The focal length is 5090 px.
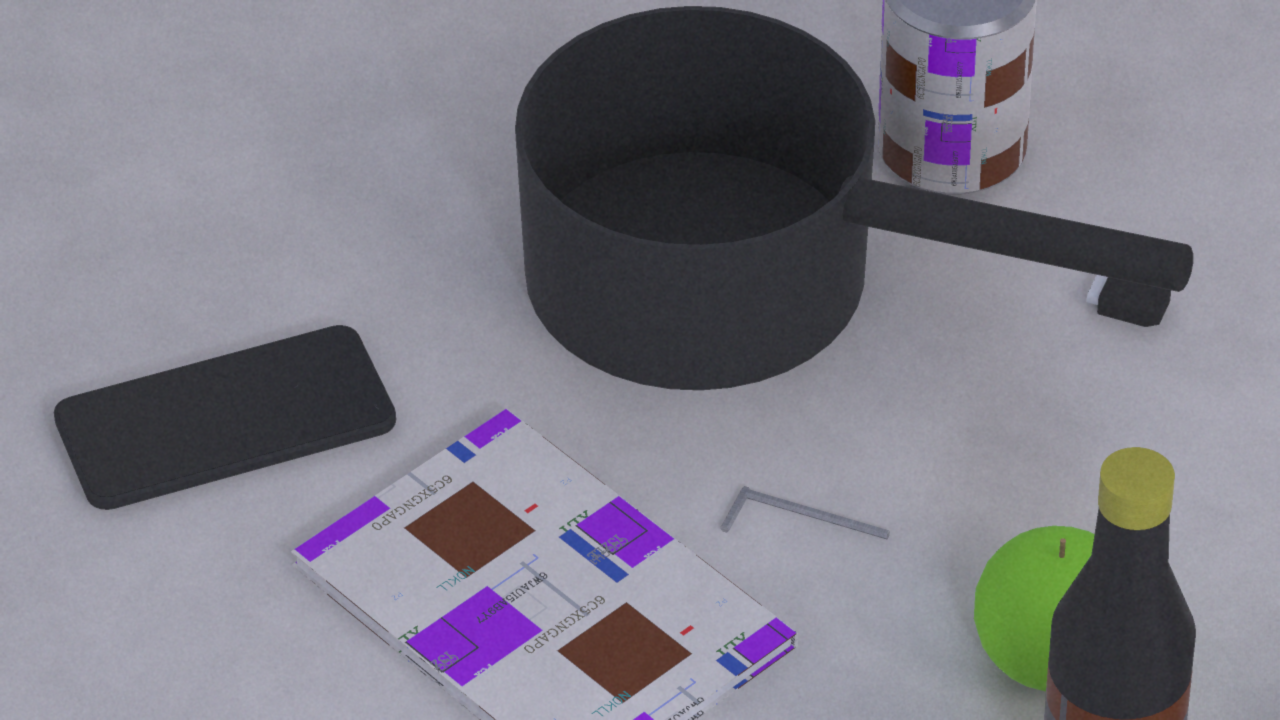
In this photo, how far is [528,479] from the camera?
2.352 metres

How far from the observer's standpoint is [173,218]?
2493 mm

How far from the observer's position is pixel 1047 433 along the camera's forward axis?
238.5 centimetres

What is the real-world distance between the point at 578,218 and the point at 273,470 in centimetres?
18.5

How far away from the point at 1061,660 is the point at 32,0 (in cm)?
76.4

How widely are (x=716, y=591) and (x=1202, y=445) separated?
0.818 feet

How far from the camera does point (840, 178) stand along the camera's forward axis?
2.472m

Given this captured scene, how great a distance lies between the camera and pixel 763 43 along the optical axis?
246.0cm

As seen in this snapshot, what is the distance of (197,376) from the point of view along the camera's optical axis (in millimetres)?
2404

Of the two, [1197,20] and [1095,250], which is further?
[1197,20]

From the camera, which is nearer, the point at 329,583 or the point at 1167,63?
the point at 329,583

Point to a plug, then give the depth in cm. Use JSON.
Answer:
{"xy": [1129, 301], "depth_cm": 242.9}

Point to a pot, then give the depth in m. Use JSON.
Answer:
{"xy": [727, 170], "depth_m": 2.508}

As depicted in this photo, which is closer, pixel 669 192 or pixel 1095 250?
pixel 1095 250

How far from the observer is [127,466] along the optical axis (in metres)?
2.362

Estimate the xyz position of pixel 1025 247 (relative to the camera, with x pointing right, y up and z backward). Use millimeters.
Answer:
(176, 51, -2324)

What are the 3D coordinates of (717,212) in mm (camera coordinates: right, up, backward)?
(38, 72, -2487)

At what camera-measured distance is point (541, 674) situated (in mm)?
2268

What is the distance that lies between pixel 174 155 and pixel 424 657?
36.8cm
